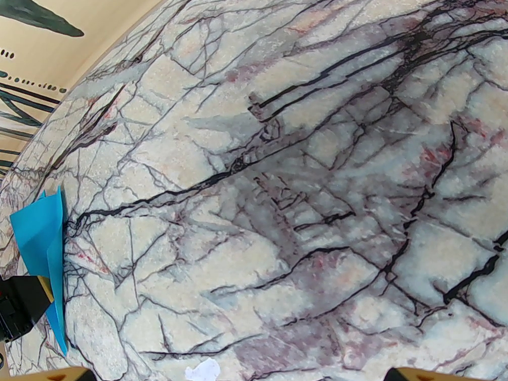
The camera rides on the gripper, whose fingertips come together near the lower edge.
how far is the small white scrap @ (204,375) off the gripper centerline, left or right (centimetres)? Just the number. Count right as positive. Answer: -3.2
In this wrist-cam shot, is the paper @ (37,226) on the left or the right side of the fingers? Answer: left
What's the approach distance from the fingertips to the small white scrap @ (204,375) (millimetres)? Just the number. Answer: 81
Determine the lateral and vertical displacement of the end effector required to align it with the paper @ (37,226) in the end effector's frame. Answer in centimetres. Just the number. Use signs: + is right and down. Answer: [-26.5, 11.5]
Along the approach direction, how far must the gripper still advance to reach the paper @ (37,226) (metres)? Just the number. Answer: 0.258
